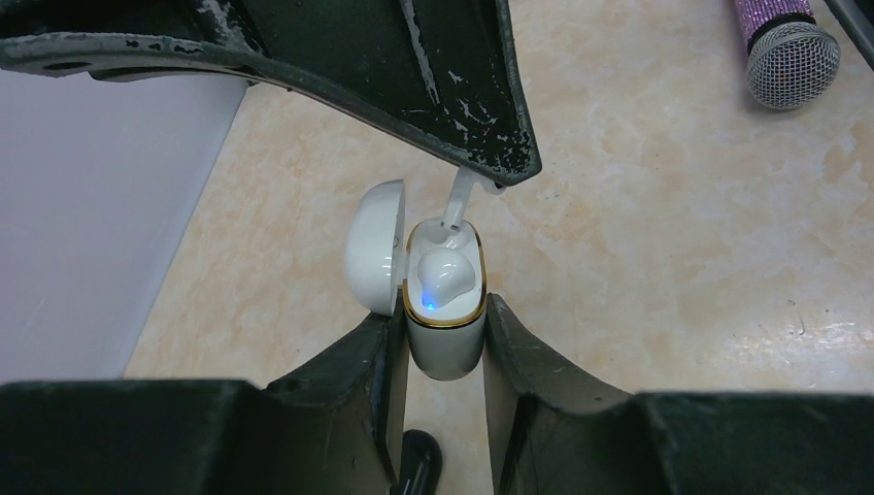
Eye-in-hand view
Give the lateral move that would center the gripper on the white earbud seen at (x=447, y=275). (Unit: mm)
1 mm right
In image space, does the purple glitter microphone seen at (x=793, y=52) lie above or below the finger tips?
above
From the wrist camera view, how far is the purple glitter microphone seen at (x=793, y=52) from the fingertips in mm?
301 mm
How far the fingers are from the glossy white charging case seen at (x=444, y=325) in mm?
36 mm
